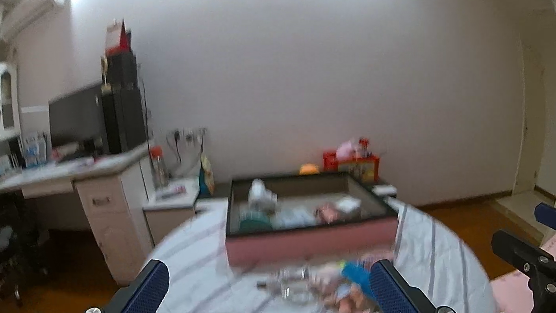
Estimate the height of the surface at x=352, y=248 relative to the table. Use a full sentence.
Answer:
Relative to the table, the height of the surface at x=352, y=248 is 0.0 in.
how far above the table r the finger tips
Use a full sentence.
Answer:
To bring its tips level with the table, the hand must descend 5.9 in.
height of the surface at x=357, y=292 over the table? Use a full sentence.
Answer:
The surface at x=357, y=292 is 1.2 in above the table.
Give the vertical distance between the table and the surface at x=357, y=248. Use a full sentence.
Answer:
Measured up from the table, the surface at x=357, y=248 is at 0.0 in.
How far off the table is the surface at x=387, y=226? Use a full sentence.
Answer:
Measured up from the table, the surface at x=387, y=226 is at 1.2 in.
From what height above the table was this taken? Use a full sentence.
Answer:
The camera is 9.2 in above the table.
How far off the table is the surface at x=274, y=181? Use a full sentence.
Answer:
Measured up from the table, the surface at x=274, y=181 is at 1.4 in.
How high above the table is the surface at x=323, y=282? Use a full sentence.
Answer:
Measured up from the table, the surface at x=323, y=282 is at 1.0 in.
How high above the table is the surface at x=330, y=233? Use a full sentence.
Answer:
Relative to the table, the height of the surface at x=330, y=233 is 1.3 in.
